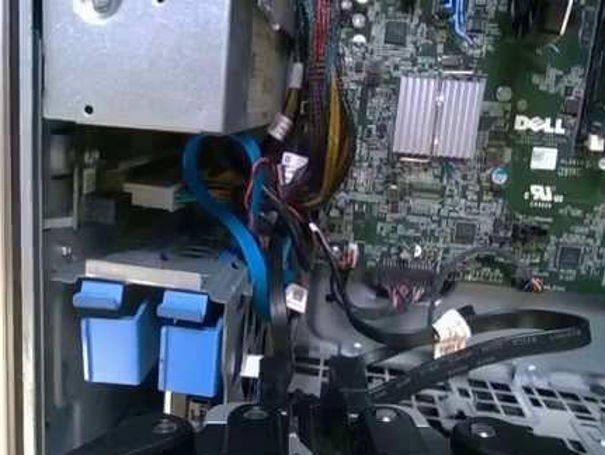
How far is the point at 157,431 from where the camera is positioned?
10.7cm

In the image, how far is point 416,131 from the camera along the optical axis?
0.303 metres

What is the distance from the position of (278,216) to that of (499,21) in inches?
6.22

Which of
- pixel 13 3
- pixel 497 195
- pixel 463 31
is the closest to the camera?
pixel 13 3

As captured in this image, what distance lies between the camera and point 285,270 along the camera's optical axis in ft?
0.856

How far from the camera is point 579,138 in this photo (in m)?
0.302

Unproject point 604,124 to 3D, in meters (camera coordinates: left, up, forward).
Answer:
(-0.149, 0.051, 0.281)

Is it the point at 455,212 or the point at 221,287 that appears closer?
the point at 221,287

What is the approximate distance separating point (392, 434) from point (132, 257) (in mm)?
131

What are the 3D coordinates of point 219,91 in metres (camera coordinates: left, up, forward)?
(0.026, 0.043, 0.172)

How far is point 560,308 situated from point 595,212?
0.062 meters

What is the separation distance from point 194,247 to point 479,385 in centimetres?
20.2

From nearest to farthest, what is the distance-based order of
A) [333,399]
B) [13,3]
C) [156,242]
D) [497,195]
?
1. [333,399]
2. [13,3]
3. [156,242]
4. [497,195]

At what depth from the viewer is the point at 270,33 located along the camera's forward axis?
0.777 feet

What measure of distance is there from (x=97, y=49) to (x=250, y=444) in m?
0.132

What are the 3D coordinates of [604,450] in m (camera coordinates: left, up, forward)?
(-0.148, -0.109, 0.284)

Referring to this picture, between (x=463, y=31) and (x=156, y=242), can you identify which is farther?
(x=463, y=31)

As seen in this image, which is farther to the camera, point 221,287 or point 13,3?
point 221,287

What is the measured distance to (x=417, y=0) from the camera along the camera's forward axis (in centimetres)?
29.4

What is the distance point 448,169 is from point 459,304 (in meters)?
0.083

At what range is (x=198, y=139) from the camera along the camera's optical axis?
0.820ft

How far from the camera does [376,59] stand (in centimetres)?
30.2

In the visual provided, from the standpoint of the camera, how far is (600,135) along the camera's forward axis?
28.4cm
